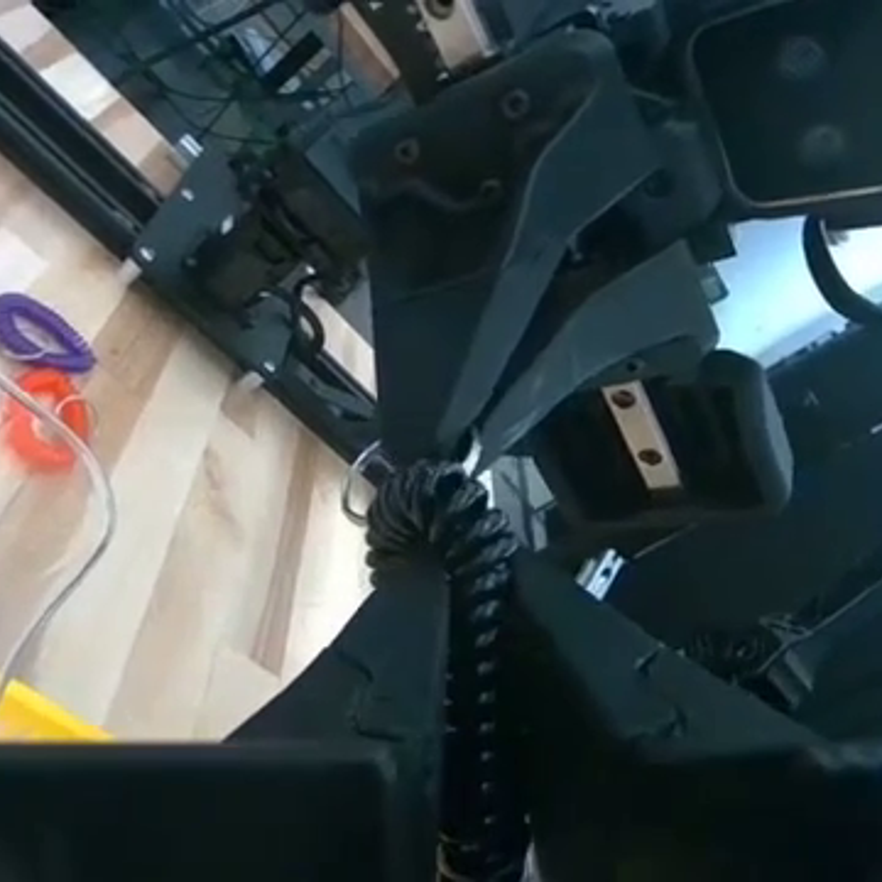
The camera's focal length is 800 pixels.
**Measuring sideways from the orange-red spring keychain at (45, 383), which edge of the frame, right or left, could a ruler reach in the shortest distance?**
left

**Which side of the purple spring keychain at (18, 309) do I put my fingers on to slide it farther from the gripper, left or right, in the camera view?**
right

